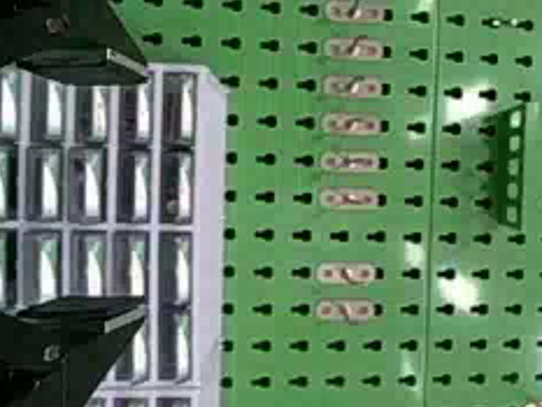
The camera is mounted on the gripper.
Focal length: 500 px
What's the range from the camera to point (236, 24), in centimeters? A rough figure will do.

about 69 centimeters

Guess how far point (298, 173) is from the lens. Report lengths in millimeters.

about 693 millimeters

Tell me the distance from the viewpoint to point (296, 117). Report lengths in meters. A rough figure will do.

about 0.69 meters

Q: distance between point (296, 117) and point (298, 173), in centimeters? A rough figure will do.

about 8 centimeters

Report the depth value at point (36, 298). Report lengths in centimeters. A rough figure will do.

about 55 centimeters

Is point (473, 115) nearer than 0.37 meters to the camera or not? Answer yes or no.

no

